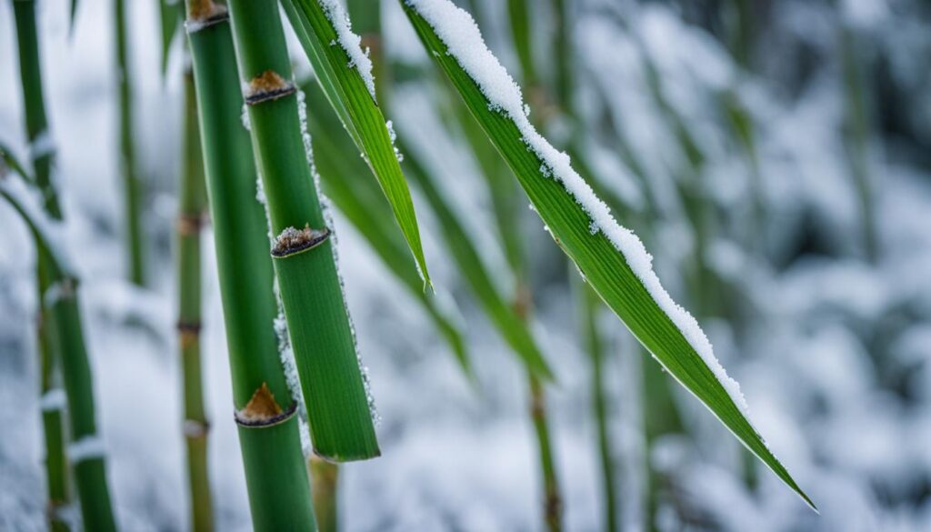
far object the brown node sheath near (264, 410) vs the bamboo leaf near (476, 271) = bamboo leaf
far object the long green leaf near (372, 215) vs pixel (455, 35) = long green leaf near (372, 215)
measured depth of pixel (324, 426) (cm) = 33
estimated 3D distance, the bamboo leaf near (476, 271) to the brown node sheath near (264, 410) (cm) = 21
line length pixel (238, 225) to the long green leaf near (372, 215) (cm) = 15
spatial distance pixel (455, 35) to pixel (324, 426) (cm) = 13
pixel (478, 82) z-depth (cm) = 32
